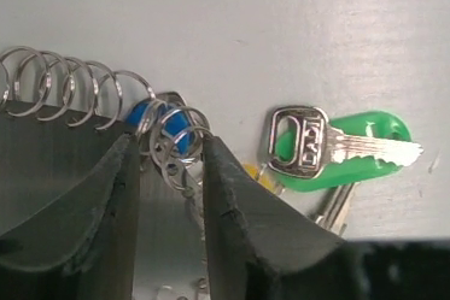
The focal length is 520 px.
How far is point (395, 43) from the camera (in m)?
0.178
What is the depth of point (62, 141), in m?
0.175
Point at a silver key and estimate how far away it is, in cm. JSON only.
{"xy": [323, 147], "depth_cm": 18.0}
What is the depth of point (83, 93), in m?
0.173
